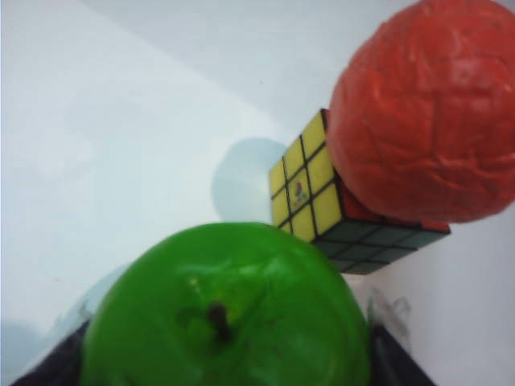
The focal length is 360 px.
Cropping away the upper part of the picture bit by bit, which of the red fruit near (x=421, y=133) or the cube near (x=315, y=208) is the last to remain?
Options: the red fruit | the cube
the cube
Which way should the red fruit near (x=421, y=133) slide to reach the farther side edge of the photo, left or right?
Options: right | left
left
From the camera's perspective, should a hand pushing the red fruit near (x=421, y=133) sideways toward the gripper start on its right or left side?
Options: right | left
right
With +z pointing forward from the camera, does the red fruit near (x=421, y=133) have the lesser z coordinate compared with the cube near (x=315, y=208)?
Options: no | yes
yes
